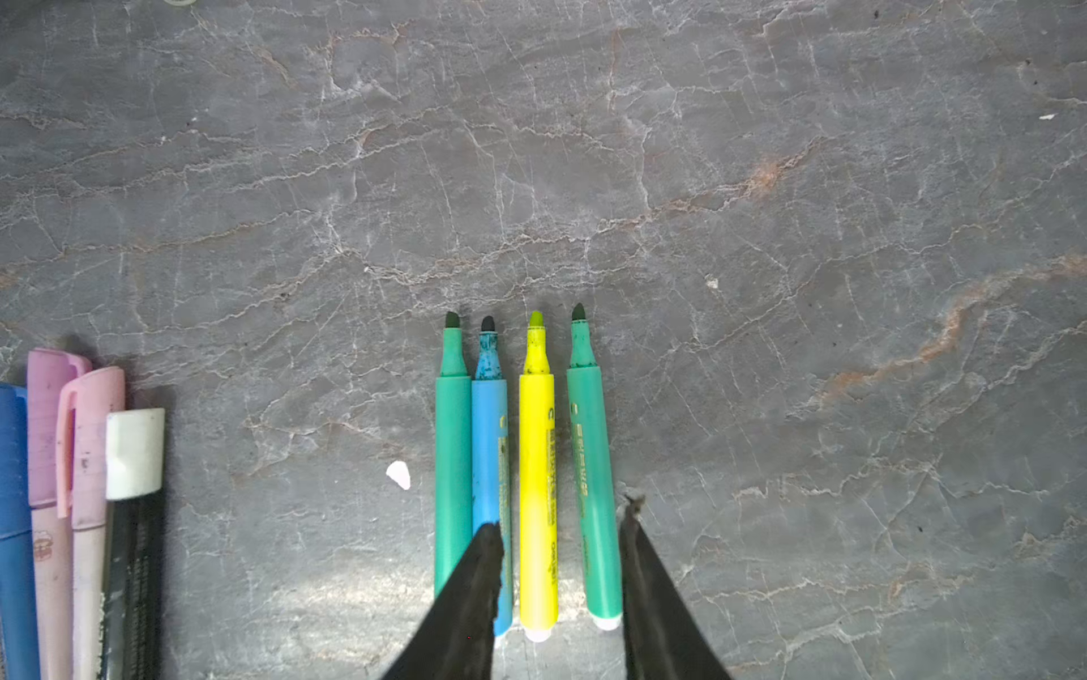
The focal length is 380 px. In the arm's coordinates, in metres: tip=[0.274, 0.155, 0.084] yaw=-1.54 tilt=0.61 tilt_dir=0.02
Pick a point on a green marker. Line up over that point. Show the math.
Green marker: pixel (583, 374)
Where the gripper would land: (552, 483)
Offset right in the image ≈ 0.012 m
Offset up in the image ≈ 0.042 m
Image right, in the arm's axes = (cos(yaw), sin(yaw)) = (cos(-1.54), sin(-1.54)) = (0.031, -1.000)
Image up, in the arm's axes = (-sin(yaw), cos(yaw)) = (1.000, 0.031)
Move = offset right · image right + offset up · image up = 0.012 · (0.031, -1.000) + 0.042 · (1.000, 0.031) = (0.042, -0.011) m
Target = tip + move = (0.274, 0.155) + (0.042, -0.011) = (0.316, 0.144) m
Distance to move = √(0.042² + (-0.011)²) = 0.043 m
Lined up to begin with (within 0.02 m)? 0.043 ≥ 0.02, so no
